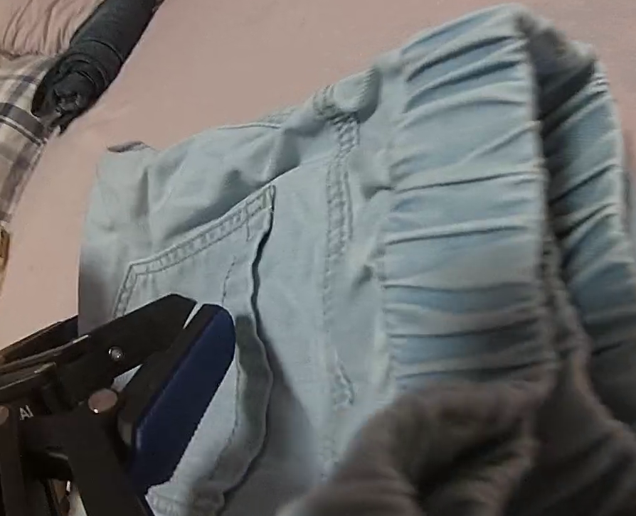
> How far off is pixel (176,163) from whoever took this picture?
15.7 centimetres
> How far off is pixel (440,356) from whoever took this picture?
7.3 centimetres
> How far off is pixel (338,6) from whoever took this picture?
24.0 centimetres
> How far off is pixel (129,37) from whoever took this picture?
58.7 centimetres
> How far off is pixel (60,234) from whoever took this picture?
40.6 centimetres
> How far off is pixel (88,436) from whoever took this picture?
6.9 centimetres
